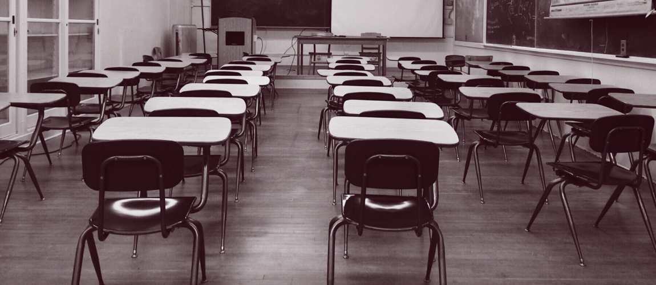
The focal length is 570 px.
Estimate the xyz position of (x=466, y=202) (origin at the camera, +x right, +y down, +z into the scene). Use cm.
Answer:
(93, 40, 383)

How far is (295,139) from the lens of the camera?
5.88 metres

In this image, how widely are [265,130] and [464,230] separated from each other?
3522 millimetres

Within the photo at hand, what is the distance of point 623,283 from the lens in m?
2.58

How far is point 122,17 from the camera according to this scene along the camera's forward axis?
868 centimetres

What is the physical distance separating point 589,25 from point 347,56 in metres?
6.26

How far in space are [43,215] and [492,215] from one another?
2738 millimetres

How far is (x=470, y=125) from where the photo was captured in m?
7.00

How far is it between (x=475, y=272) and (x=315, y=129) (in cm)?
401

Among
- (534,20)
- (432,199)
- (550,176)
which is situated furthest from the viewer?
(534,20)

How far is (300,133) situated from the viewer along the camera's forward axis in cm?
626

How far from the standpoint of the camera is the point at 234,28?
10.7 m

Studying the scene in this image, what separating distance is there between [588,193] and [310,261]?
2358 millimetres

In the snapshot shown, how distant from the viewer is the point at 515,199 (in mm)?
3930

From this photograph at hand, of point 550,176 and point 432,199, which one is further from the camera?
point 550,176

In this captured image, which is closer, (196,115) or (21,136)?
(196,115)

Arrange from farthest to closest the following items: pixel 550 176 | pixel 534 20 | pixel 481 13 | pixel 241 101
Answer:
pixel 481 13
pixel 534 20
pixel 550 176
pixel 241 101

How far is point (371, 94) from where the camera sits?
427 centimetres

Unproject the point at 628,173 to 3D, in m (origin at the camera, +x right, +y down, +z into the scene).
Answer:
(1.60, 0.17, 3.04)

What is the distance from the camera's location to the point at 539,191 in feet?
13.6

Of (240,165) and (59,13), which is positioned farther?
(59,13)

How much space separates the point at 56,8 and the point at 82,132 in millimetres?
1648

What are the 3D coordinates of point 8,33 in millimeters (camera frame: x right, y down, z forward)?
(-3104, -1055, 5555)
